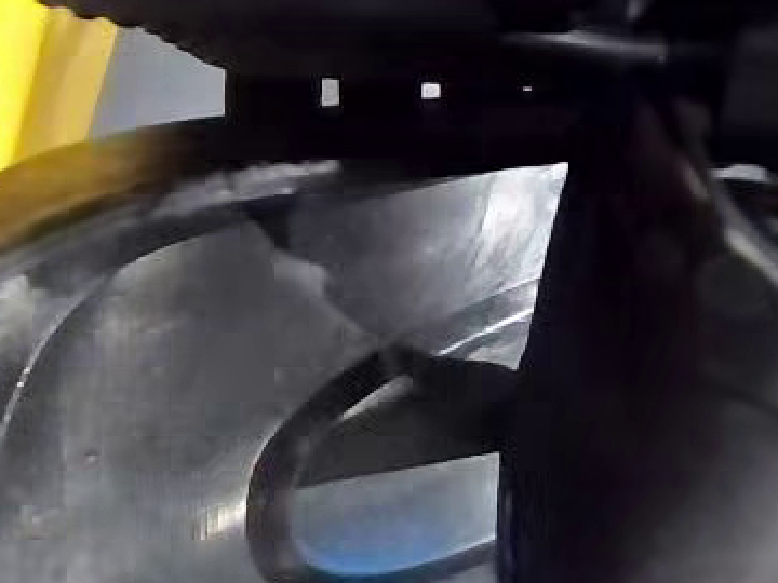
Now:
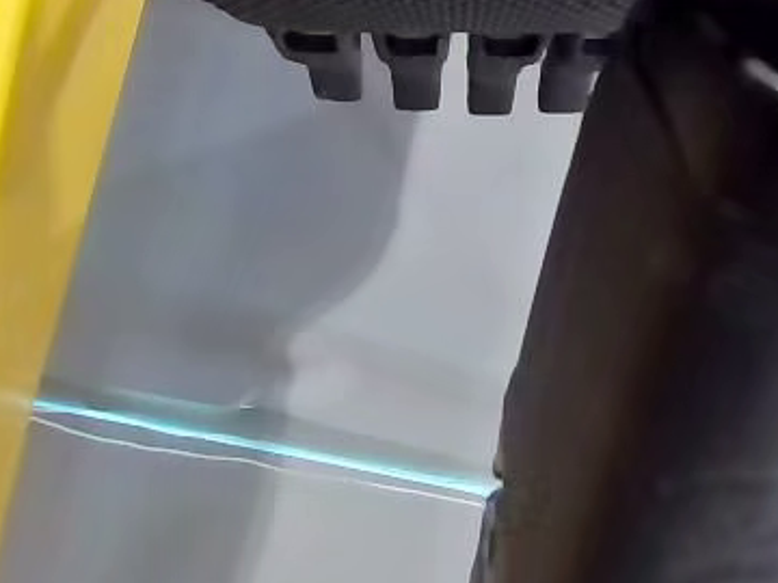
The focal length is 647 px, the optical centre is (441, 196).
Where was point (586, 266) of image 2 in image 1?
on the gripper
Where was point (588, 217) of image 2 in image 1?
on the gripper
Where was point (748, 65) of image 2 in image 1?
on the gripper
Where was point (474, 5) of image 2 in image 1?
on the gripper
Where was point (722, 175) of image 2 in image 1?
on the gripper
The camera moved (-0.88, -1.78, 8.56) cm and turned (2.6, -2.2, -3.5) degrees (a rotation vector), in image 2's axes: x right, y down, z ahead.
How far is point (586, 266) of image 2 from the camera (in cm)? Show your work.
Match in image 1: it moves with the camera, so can't triangulate
Depth ~ 6.4 cm
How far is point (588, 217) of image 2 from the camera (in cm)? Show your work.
Match in image 1: it moves with the camera, so can't triangulate
Depth ~ 6.4 cm
